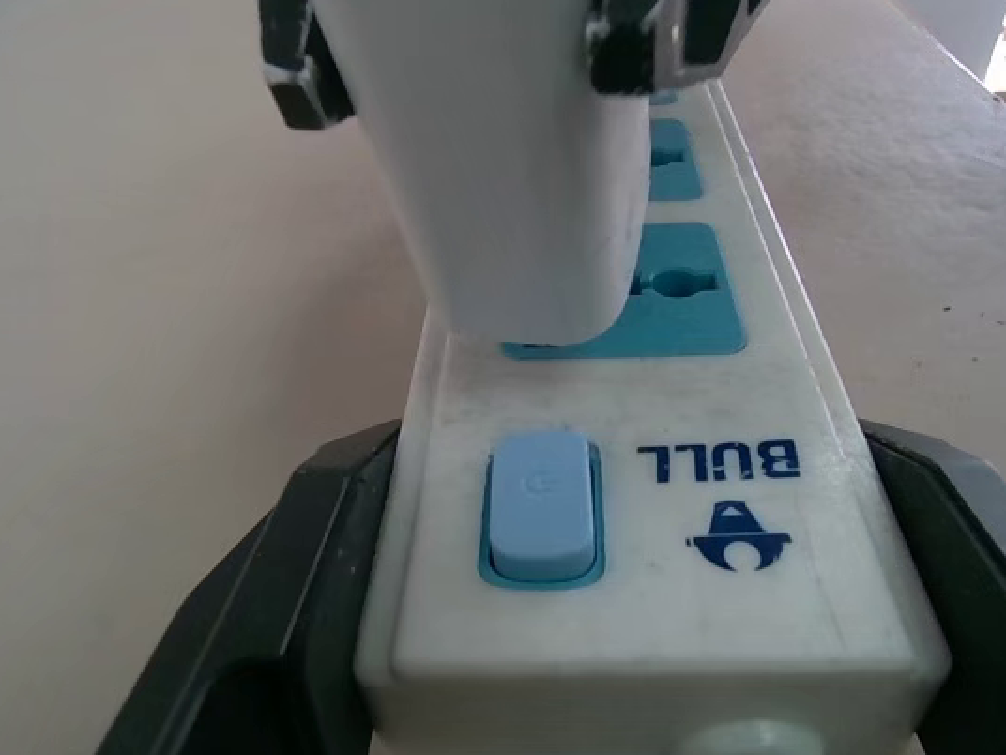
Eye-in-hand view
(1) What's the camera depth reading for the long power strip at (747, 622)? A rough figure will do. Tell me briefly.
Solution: Close to 7 cm.
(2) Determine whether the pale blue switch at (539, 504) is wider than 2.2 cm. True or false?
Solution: False
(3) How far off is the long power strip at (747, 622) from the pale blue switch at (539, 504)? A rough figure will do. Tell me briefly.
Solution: Estimated: 2 cm.
